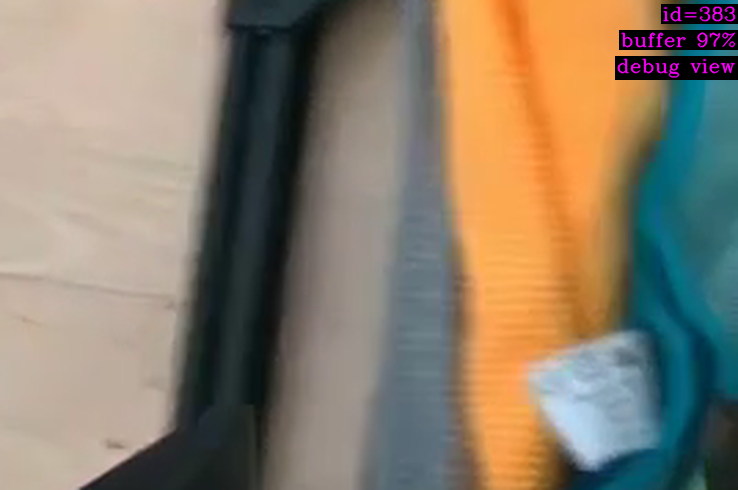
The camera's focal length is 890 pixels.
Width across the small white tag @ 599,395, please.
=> 2.1 centimeters
